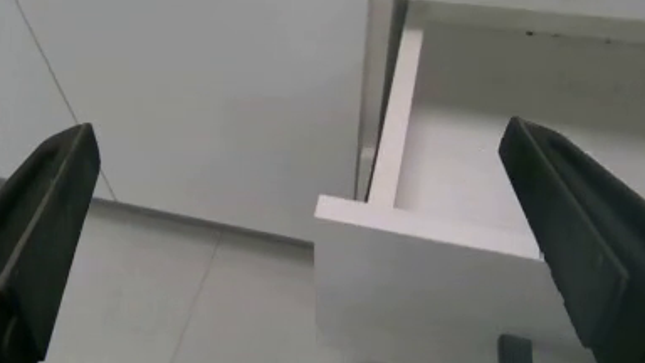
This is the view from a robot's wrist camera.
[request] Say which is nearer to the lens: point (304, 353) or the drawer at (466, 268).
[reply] the drawer at (466, 268)
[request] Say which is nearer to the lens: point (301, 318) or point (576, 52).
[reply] point (576, 52)
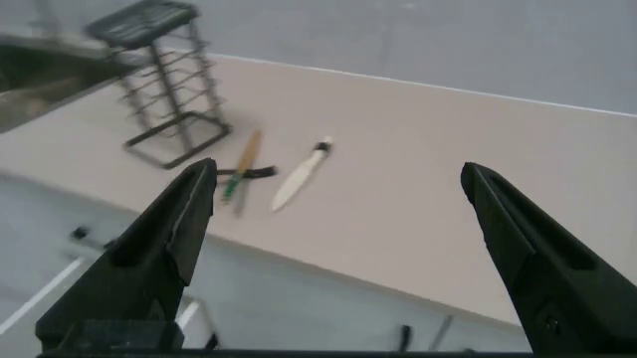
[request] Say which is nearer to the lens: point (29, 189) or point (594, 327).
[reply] point (594, 327)
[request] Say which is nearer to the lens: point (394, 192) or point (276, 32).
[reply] point (394, 192)
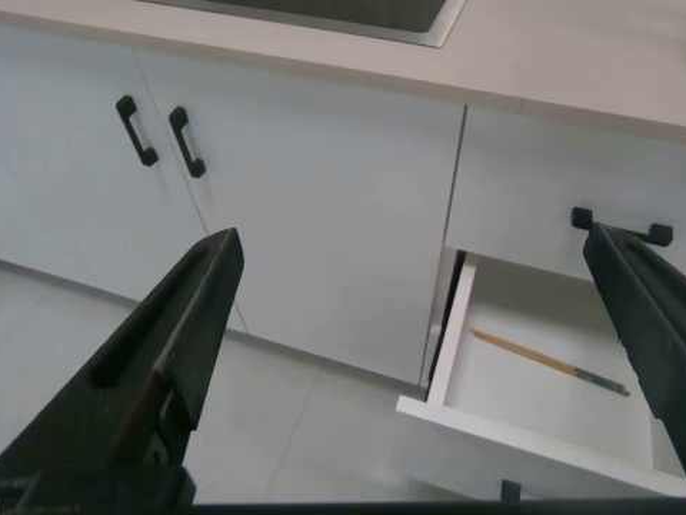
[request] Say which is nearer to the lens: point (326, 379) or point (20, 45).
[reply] point (20, 45)
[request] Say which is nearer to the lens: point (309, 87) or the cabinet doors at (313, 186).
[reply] point (309, 87)
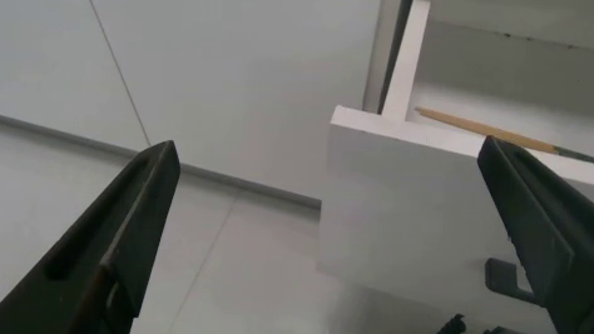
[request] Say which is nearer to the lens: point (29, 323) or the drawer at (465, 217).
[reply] point (29, 323)
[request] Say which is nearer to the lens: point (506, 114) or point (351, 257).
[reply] point (351, 257)
